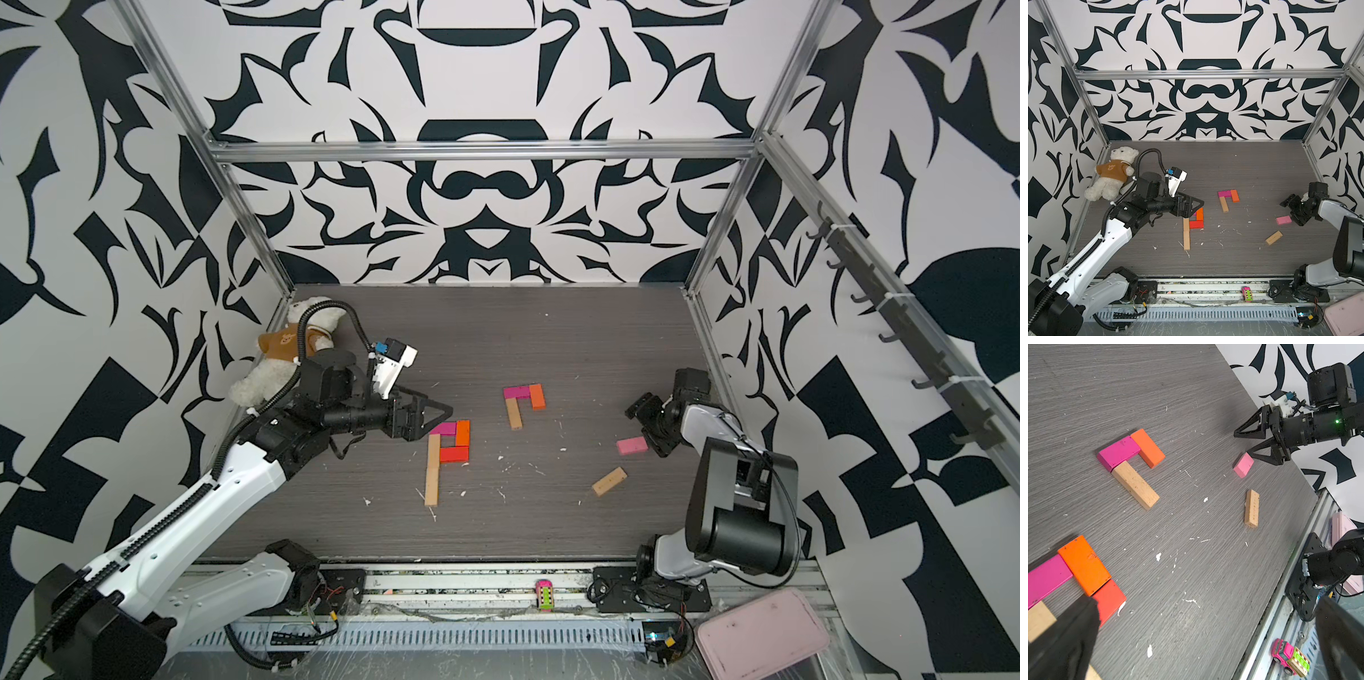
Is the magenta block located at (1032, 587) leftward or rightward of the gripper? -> Left
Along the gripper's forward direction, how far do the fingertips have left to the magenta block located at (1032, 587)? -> 95 millimeters
